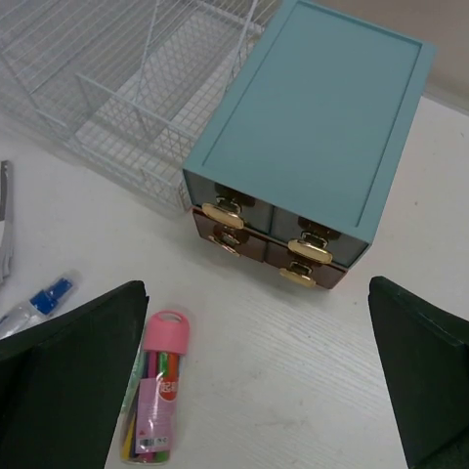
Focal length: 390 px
In standard image pixel coordinates, would the check x(the blue cap @ x=46, y=300) > x(the gold handle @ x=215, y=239) pass?
No
If you ran np.flipud on the photo, which side would the blue cap @ x=46, y=300 appear on, right or left?
Left
